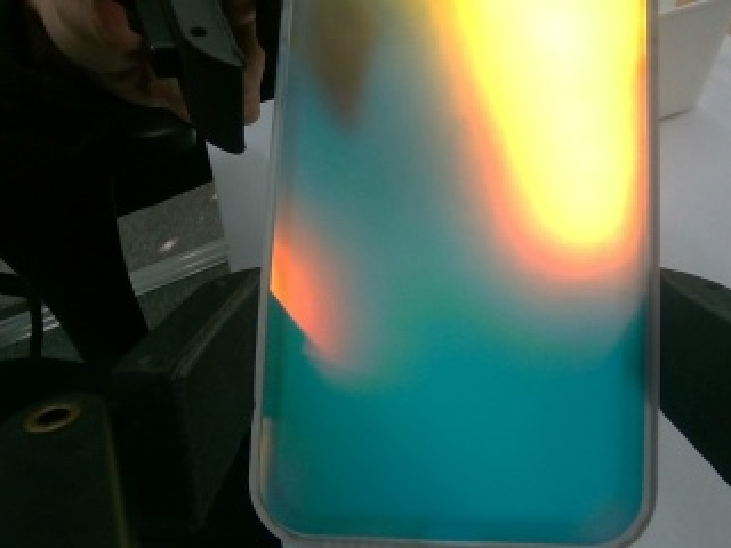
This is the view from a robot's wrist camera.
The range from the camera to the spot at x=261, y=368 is 84 mm.
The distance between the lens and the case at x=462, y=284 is 81 mm.
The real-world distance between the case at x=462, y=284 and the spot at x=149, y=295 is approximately 1552 mm.
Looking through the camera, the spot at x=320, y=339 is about 83 mm away.
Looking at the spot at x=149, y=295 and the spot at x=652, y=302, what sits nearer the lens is the spot at x=652, y=302.
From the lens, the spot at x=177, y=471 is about 65 mm away.
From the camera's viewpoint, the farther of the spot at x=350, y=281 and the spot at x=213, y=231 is the spot at x=213, y=231.
